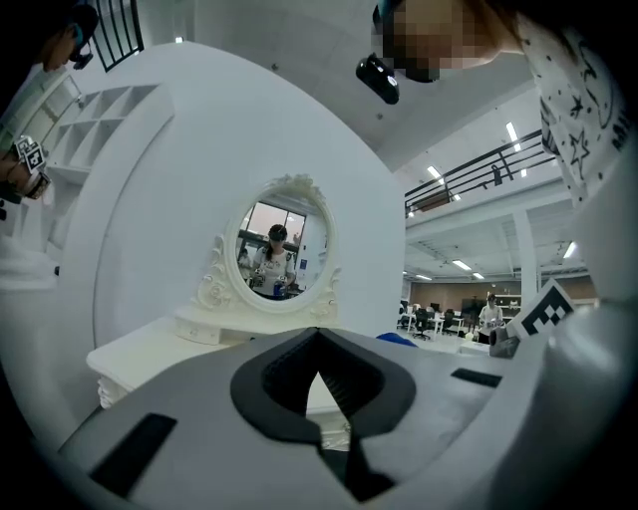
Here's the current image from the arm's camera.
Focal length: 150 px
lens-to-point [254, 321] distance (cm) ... 59.2
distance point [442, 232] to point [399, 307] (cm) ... 263.6
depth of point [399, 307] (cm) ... 99.7
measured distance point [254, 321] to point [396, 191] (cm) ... 139.6
